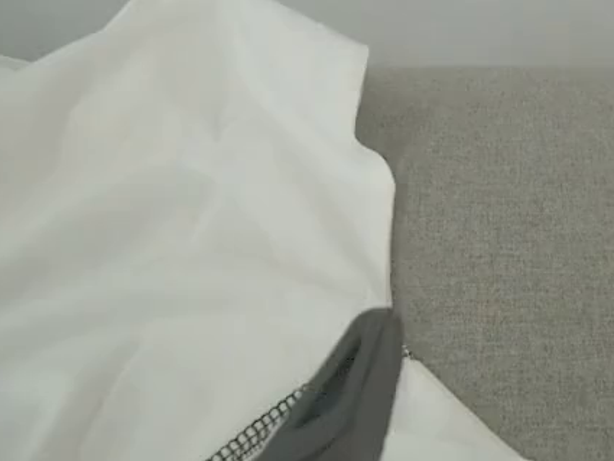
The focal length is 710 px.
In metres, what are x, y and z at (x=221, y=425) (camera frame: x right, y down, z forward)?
(-0.023, 0.054, 0.212)

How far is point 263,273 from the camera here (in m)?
0.26

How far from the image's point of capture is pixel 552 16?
49.9cm

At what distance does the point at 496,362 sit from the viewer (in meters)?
0.21

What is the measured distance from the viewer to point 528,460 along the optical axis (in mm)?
186

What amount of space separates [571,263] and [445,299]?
48 mm

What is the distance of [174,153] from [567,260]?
16.4cm

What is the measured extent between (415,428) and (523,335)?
5.1cm

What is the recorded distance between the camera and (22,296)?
0.899ft

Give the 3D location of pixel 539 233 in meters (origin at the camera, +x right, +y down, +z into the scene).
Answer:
(0.085, -0.001, 0.260)

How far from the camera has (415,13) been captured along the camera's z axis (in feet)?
1.73

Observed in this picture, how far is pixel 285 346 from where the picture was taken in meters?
0.23

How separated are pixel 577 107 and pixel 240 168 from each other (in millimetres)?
162

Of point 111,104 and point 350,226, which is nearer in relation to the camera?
point 350,226

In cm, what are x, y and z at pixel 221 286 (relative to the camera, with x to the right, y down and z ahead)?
(-2.7, 1.9, 25.8)

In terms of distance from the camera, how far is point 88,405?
8.95 inches

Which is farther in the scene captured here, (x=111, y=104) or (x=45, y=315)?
(x=111, y=104)

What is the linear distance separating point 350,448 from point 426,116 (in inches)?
10.91

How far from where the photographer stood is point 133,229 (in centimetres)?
29.5

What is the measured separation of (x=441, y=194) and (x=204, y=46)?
0.426ft
